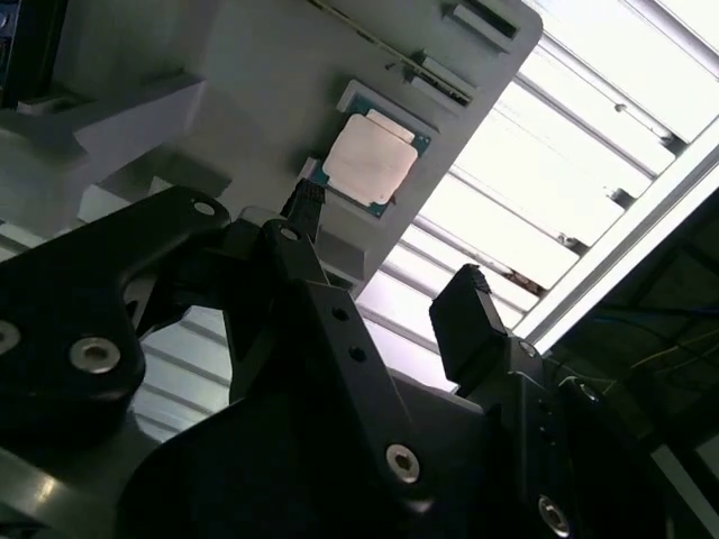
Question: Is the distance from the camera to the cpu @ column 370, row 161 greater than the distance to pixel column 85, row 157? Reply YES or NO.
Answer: YES

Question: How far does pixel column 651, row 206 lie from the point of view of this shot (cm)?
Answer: I'd estimate 27.2 cm.

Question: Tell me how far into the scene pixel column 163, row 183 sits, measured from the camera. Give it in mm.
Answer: The camera is 227 mm from pixel column 163, row 183.

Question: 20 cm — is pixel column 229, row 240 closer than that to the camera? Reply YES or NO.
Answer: YES

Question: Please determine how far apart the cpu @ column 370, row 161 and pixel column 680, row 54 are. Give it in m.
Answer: The distance is about 0.174 m.

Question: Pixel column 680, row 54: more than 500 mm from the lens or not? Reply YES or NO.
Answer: NO

